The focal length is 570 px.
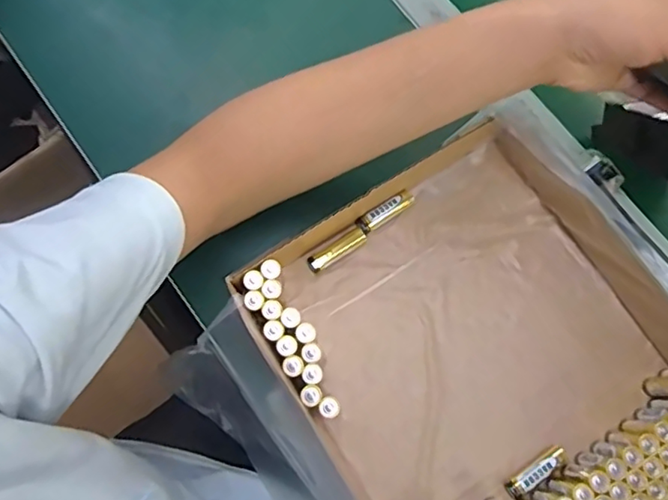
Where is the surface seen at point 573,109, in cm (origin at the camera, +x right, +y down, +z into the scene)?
(20.9, -12.2, 49.0)

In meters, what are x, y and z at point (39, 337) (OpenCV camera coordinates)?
(-0.143, 0.043, 0.276)

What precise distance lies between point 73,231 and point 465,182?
0.970ft

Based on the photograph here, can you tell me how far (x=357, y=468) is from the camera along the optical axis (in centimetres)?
41.1

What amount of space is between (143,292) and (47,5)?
0.409 metres

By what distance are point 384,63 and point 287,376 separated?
0.212 metres

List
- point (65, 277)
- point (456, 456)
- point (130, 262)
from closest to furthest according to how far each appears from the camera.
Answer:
point (65, 277)
point (130, 262)
point (456, 456)

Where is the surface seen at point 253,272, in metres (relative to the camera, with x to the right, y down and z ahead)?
(-0.056, 0.016, 0.392)

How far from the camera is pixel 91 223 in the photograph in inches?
12.26

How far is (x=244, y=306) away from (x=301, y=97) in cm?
14.4

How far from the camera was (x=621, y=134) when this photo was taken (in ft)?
1.467

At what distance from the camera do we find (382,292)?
439 mm

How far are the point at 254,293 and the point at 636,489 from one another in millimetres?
282

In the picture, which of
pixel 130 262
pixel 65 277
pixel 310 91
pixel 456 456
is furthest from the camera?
pixel 456 456

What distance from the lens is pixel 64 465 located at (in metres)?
0.285

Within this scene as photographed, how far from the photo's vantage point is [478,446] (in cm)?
42.1

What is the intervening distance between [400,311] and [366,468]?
0.386 ft

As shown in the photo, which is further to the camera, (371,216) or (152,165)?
(371,216)

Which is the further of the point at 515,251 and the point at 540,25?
the point at 515,251

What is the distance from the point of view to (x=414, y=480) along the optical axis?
1.340 ft

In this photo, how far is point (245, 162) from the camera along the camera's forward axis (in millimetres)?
370

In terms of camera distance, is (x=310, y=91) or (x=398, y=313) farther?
(x=398, y=313)

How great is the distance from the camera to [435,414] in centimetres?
42.2
